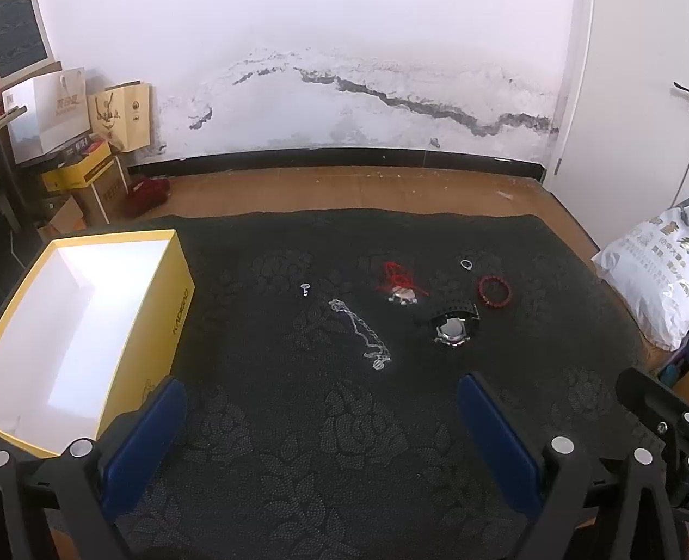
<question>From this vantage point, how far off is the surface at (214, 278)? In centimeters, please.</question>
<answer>47.9 cm</answer>
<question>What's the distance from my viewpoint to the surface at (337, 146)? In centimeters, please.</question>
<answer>164.8 cm</answer>
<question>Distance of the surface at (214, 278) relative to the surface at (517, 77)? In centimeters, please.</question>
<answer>182.0 cm</answer>
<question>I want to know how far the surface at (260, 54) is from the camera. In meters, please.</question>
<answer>1.259 m</answer>
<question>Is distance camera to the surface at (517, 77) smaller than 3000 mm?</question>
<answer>yes</answer>
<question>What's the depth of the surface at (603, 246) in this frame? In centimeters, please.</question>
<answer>133.3 cm</answer>
